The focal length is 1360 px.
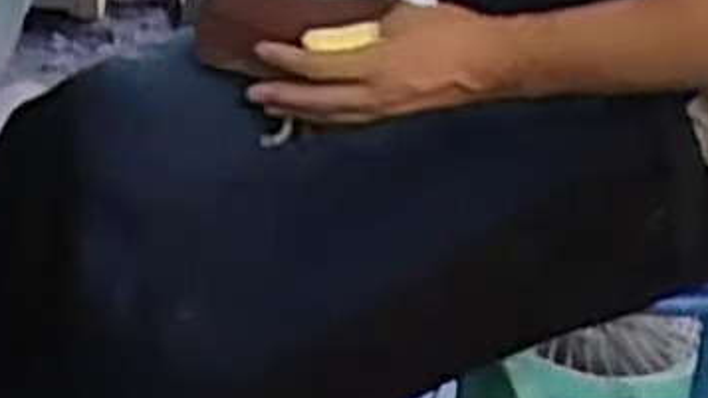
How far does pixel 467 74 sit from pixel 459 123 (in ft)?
0.118

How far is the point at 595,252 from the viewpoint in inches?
35.43

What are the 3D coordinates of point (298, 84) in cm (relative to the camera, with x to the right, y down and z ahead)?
(-3.8, -7.9, 92.7)

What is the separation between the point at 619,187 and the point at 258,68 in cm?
25.6

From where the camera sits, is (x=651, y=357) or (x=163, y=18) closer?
(x=651, y=357)

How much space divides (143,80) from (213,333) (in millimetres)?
183

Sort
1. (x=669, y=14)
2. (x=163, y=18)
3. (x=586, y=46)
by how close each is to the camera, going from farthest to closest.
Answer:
(x=163, y=18) → (x=586, y=46) → (x=669, y=14)

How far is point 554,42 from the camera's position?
0.878 metres

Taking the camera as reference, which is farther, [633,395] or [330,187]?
[633,395]

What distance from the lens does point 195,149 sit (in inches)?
37.19

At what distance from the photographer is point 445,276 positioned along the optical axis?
0.915 m

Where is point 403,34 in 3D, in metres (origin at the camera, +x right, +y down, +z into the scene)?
(0.032, -0.108, 0.886)

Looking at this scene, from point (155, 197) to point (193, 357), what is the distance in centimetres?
11.4

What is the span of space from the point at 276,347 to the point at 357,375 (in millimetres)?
59

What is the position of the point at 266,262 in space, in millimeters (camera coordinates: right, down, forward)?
(-60, 44, 937)

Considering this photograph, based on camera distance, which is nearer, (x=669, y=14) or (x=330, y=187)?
(x=669, y=14)

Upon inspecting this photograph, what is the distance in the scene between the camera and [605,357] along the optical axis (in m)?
1.096

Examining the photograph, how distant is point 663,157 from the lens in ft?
2.894

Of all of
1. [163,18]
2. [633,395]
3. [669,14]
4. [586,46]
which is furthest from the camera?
[163,18]

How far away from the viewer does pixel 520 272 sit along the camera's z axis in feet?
2.976

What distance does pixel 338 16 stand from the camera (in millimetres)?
913

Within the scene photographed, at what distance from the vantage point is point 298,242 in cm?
93.5

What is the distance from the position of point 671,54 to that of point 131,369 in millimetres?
415
